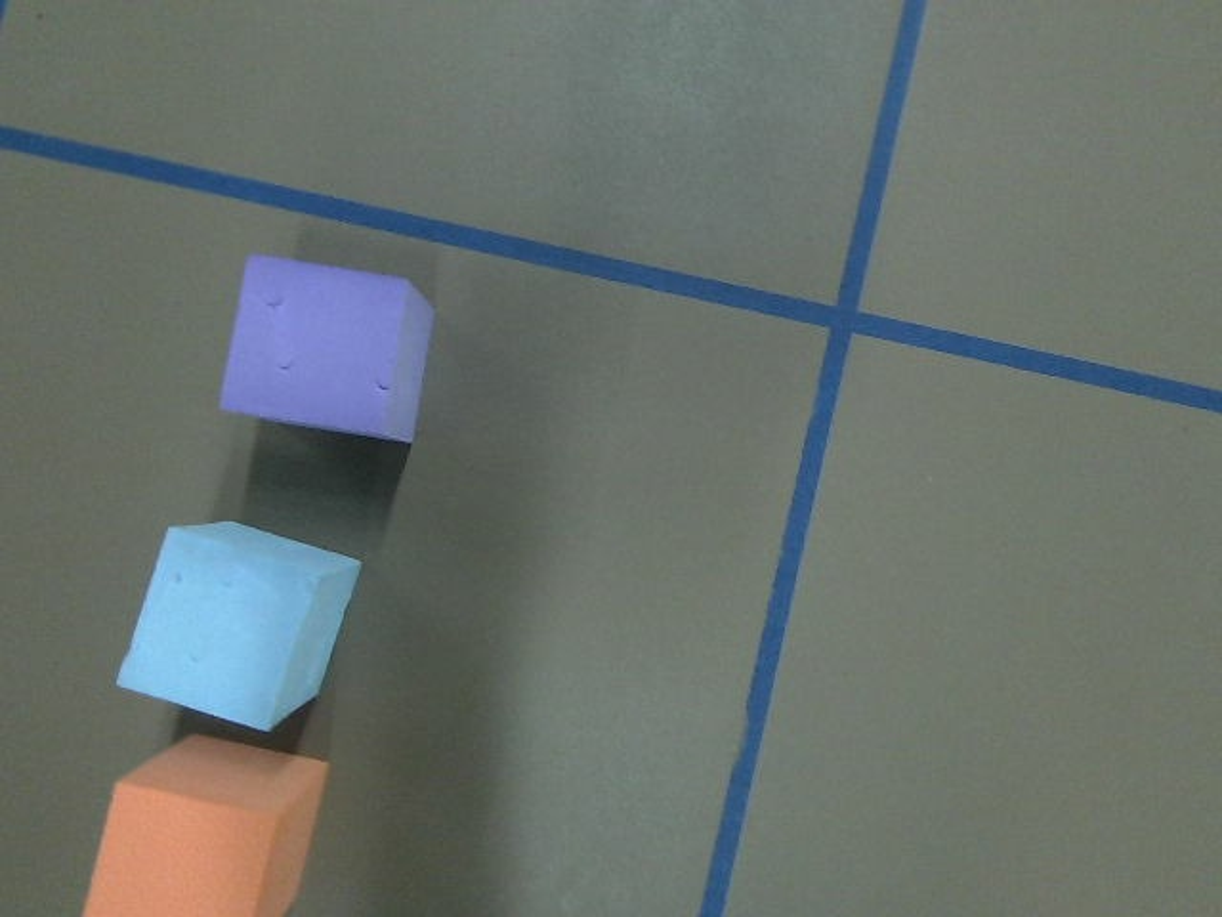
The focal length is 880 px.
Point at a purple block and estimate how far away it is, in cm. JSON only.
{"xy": [329, 348], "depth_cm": 32.9}
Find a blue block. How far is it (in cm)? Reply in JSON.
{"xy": [243, 602], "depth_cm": 32.6}
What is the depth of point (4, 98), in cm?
38.8
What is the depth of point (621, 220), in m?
0.40
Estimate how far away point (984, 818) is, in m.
0.39
